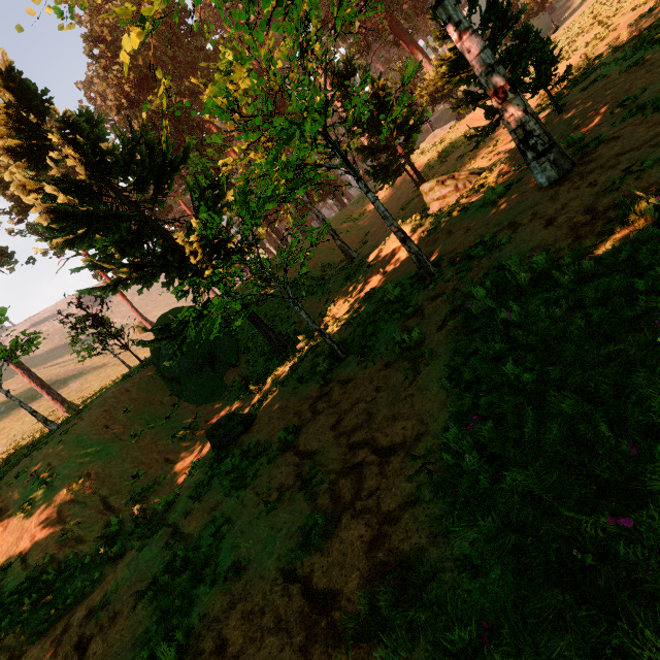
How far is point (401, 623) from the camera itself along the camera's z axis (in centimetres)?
299

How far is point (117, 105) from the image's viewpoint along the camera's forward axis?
1175 inches

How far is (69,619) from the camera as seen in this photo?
723cm

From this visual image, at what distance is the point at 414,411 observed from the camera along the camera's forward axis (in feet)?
18.0

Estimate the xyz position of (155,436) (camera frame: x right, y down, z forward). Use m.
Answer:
(-7.52, 4.59, 14.20)

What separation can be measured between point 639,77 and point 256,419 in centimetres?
1579

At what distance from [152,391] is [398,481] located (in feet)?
49.9

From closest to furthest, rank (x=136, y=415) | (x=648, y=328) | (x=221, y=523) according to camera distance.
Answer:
(x=648, y=328) < (x=221, y=523) < (x=136, y=415)

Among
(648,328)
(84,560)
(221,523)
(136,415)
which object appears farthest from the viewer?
(136,415)

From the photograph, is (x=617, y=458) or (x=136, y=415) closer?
(x=617, y=458)

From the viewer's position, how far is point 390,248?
45.4 feet

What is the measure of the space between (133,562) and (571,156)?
549 inches

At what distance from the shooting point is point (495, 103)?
25.2ft

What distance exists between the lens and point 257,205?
6527 mm

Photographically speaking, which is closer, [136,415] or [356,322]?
[356,322]

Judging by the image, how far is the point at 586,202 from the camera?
6.26 meters

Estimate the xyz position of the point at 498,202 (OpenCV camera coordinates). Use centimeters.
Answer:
(491, -371, 960)

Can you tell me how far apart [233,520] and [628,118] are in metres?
12.9

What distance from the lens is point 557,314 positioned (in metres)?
4.46

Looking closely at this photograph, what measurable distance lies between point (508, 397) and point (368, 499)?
235cm

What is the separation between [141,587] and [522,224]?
420 inches

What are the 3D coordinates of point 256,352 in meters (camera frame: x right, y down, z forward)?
(-3.84, 1.15, 17.17)

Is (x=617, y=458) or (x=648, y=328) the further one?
(x=648, y=328)
